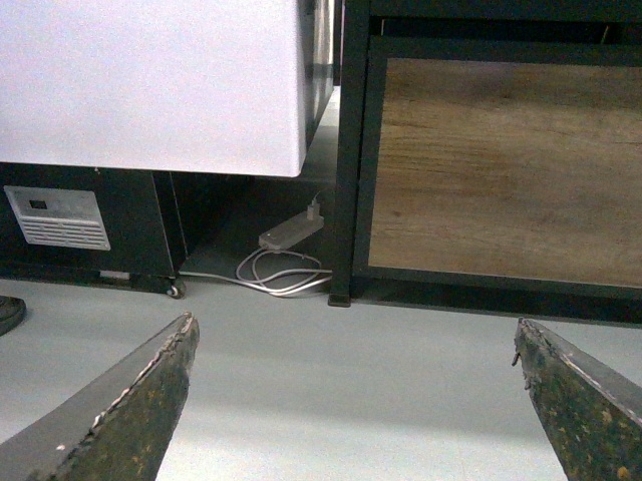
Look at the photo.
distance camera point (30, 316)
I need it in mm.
867 mm
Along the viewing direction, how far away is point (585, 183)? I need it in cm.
69.7 cm
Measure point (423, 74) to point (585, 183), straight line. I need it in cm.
34.8 cm
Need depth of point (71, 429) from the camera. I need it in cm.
6.2 cm
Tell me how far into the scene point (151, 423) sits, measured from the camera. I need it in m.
0.078 m
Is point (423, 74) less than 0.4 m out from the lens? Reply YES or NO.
NO
